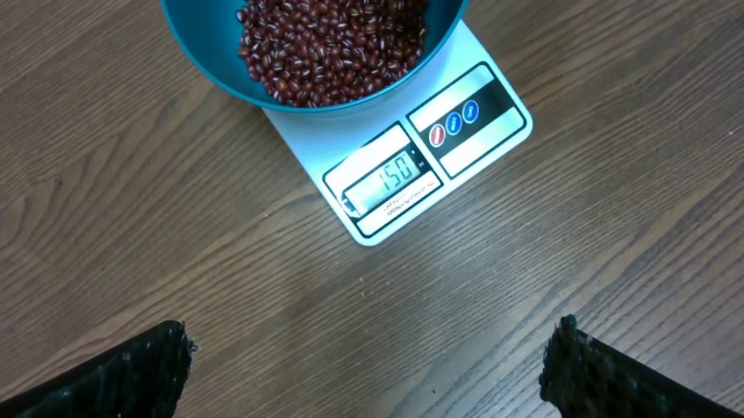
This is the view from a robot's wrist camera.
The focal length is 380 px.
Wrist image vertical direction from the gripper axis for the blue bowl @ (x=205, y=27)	up
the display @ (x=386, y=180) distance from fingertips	18.1 cm
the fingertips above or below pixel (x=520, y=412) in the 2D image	above
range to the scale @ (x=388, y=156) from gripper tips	18.6 cm
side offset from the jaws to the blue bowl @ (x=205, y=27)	left 10.0 cm
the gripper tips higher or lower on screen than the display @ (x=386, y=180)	lower
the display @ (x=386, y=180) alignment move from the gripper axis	right 0.9 cm and down 2.7 cm
